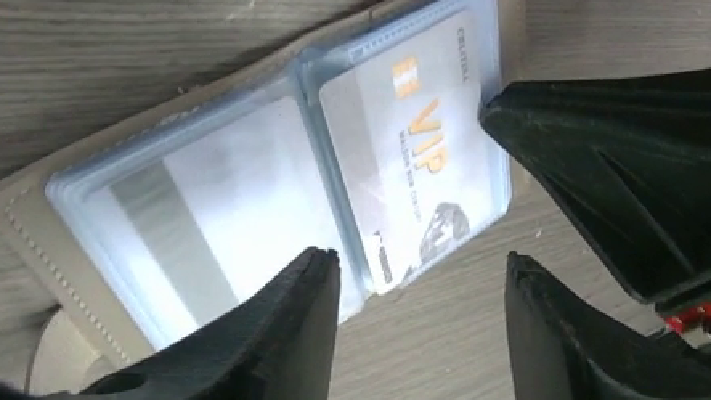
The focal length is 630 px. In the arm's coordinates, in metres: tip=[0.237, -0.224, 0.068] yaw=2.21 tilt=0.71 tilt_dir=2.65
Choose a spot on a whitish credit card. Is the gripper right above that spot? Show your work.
Whitish credit card: at (416, 155)
Where the gripper would land: (322, 180)
Error right in the image ≈ 0.033 m
Error up in the image ≈ -0.003 m
Image right, in the arm's axes = (cos(yaw), sin(yaw)) = (cos(2.21), sin(2.21)) = (-0.597, 0.803)
Image up, in the arm's axes = (-sin(yaw), cos(yaw)) = (-0.803, -0.597)
Move = error right × image right + error up × image up = 0.033 × (-0.597, 0.803) + (-0.003) × (-0.803, -0.597) = (-0.017, 0.028) m
Target = tip + move = (0.237, -0.224) + (-0.017, 0.028) = (0.220, -0.196) m
Distance to move = √((-0.017)² + 0.028²) = 0.033 m
Lined up (within 0.02 m)? 0.033 ≥ 0.02, so no
